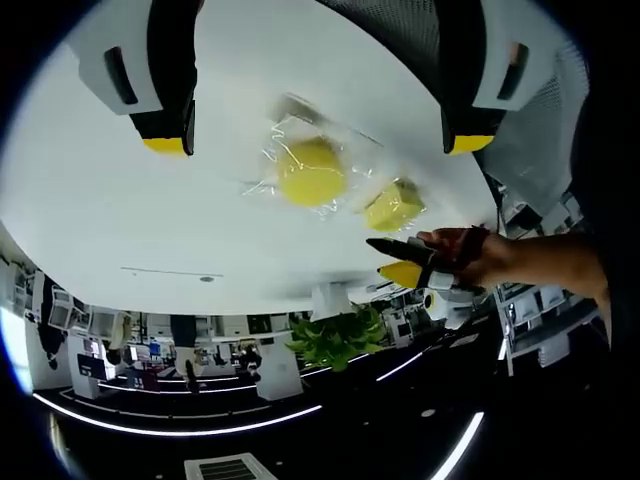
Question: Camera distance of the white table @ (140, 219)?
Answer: 246 mm

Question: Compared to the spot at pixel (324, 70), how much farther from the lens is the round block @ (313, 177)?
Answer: 76 mm

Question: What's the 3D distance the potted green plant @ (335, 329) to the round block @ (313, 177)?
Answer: 602 mm

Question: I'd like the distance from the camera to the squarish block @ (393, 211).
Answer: 323 mm

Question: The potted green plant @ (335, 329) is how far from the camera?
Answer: 691 mm

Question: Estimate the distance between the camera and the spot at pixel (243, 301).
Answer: 788 mm

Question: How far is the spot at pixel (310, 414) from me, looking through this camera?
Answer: 3314 mm

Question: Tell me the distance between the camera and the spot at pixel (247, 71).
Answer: 129 mm

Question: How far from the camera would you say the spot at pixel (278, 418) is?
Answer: 3061 mm

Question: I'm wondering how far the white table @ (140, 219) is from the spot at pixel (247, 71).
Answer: 274 mm

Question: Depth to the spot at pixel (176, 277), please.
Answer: 460 mm

